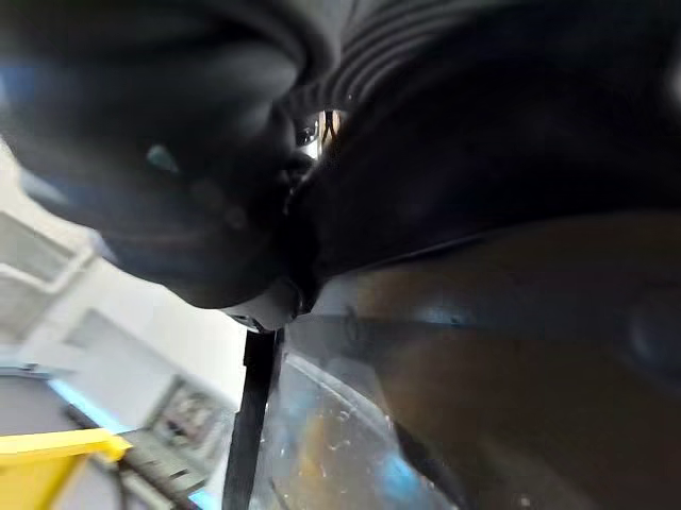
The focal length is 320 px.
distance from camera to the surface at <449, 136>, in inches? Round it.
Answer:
That's 3 in.
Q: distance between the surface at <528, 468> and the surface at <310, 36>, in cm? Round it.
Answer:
It's about 10 cm.
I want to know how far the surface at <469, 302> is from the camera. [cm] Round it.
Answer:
It's 6 cm away.
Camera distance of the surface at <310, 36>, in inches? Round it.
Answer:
Depth: 2 in.
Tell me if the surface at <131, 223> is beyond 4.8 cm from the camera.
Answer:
Yes.
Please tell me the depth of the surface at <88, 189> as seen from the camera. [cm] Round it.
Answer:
7 cm, roughly.
